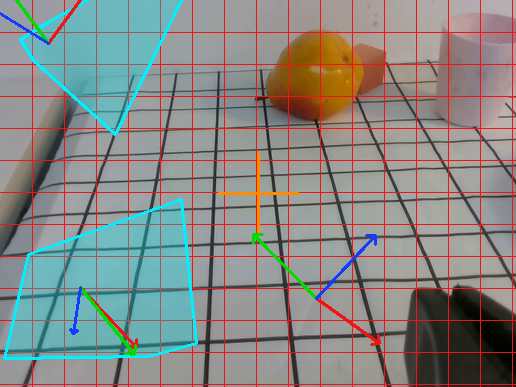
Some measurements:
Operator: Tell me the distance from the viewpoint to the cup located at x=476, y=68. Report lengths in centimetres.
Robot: That's 43.0 centimeters.
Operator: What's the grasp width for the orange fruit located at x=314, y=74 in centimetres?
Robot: The orange fruit located at x=314, y=74: about 8.2 centimeters.
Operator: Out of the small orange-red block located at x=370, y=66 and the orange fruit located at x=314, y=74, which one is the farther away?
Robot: The small orange-red block is the more distant one.
